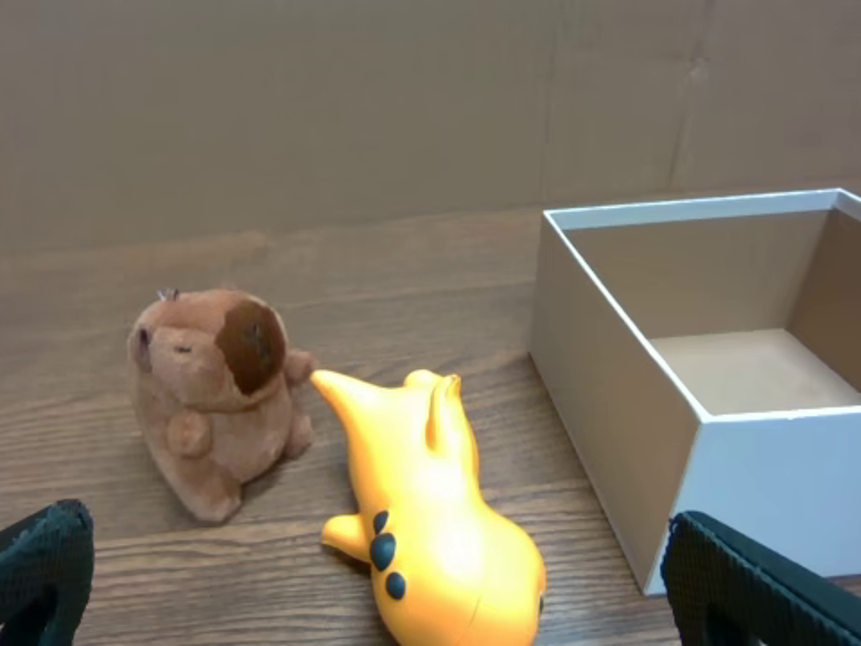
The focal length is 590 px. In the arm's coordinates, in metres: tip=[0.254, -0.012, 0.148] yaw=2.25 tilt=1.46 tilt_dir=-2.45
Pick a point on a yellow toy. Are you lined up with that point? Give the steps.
Yellow toy: pixel (456, 558)
Spot straight below the gripper: below the picture
Offset right in the picture ≈ 0.022 m
Offset up in the picture ≈ 0.063 m
Picture right, in the arm's axes = (cos(yaw), sin(yaw)) = (cos(2.25), sin(2.25)) = (-0.628, 0.778)
Picture up, in the arm's axes = (-sin(yaw), cos(yaw)) = (-0.778, -0.628)
Move = offset right · picture right + offset up · picture up = 0.022 · (-0.628, 0.778) + 0.063 · (-0.778, -0.628) = (-0.063, -0.022) m
Goal = tip + move = (0.254, -0.012) + (-0.063, -0.022) = (0.191, -0.034) m
Distance to move = √((-0.063)² + (-0.022)²) = 0.067 m
Lined up (within 0.02 m)? 0.067 ≥ 0.02, so no
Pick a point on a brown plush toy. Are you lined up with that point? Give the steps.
Brown plush toy: pixel (221, 370)
Spot straight below the gripper: below the picture
Offset right in the picture ≈ -0.075 m
Offset up in the picture ≈ 0.144 m
Picture right, in the arm's axes = (cos(yaw), sin(yaw)) = (cos(2.25), sin(2.25)) = (-0.628, 0.778)
Picture up, in the arm's axes = (-sin(yaw), cos(yaw)) = (-0.778, -0.628)
Move = offset right · picture right + offset up · picture up = -0.075 · (-0.628, 0.778) + 0.144 · (-0.778, -0.628) = (-0.065, -0.149) m
Goal = tip + move = (0.254, -0.012) + (-0.065, -0.149) = (0.189, -0.161) m
Distance to move = √((-0.065)² + (-0.149)²) = 0.163 m
Lined up (within 0.02 m)? 0.163 ≥ 0.02, so no
